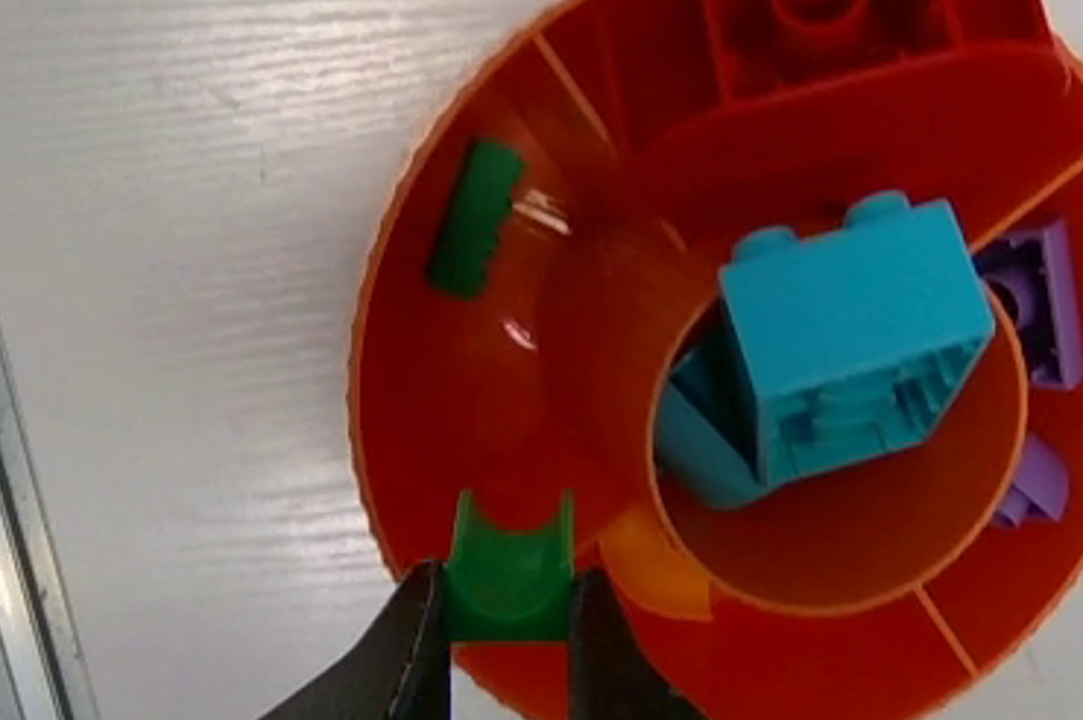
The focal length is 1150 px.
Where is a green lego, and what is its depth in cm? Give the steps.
Position in the image: (507, 566)
Endpoints: (446, 567), (572, 567)
Size in the image = 572 - 446 = 126 px
Physical size ≈ 1.6 cm
Distance = focal length · physical size / size in the image = 1150 · 1.6 / 126 = 14.6 cm
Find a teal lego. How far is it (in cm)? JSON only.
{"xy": [859, 340], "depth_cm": 14.8}
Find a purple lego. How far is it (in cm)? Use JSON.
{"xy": [1040, 297], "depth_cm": 21.9}
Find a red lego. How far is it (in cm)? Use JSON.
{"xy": [832, 4], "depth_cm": 15.8}
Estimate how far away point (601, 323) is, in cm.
20.5
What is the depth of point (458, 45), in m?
0.265
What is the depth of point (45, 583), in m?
0.295
